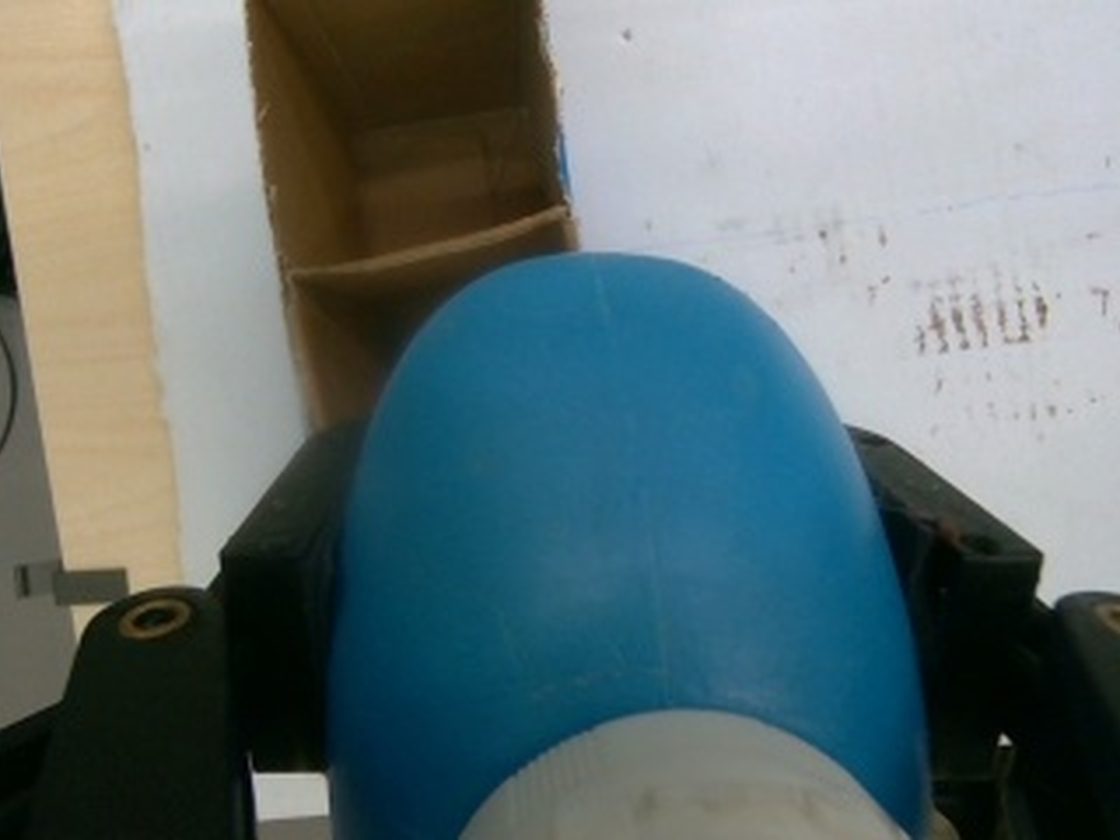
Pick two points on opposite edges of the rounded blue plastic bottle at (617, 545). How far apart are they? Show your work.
Physical size ≈ 5.5 cm
Opposite edges: (346, 548), (885, 544)
Size in pixels = √((885 − 346)² + (548 − 544)²) = 539 px
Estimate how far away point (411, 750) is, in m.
0.065
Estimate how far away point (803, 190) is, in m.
0.408
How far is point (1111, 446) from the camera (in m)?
0.412
